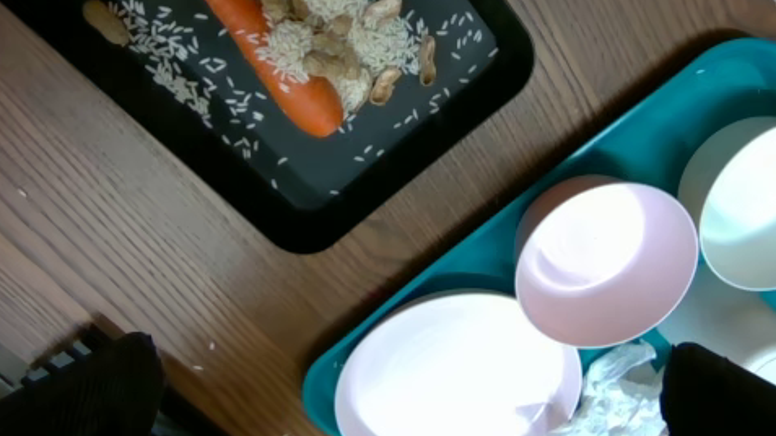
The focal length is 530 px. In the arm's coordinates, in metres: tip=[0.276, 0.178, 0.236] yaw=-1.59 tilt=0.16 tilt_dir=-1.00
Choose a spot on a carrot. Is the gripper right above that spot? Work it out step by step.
Carrot: pixel (308, 101)
Spot straight below the gripper: (359, 91)
Gap right in the image: about -0.029 m
Gap up in the image: about -0.002 m
Image right, in the arm's axes = (cos(yaw), sin(yaw)) = (cos(-1.59), sin(-1.59)) = (-0.019, -1.000)
Image up, in the arm's axes = (-sin(yaw), cos(yaw)) = (1.000, -0.019)
Move = gap right * image right + gap up * image up = -0.029 * (-0.019, -1.000) + (-0.002) * (1.000, -0.019) = (-0.001, 0.029) m
Target = tip + move = (0.276, 0.178) + (-0.001, 0.029) = (0.275, 0.207) m
Length of the move = sqrt((-0.001)^2 + 0.029^2) = 0.029 m
Lined up (within 0.02 m)? 0.029 >= 0.02, so no
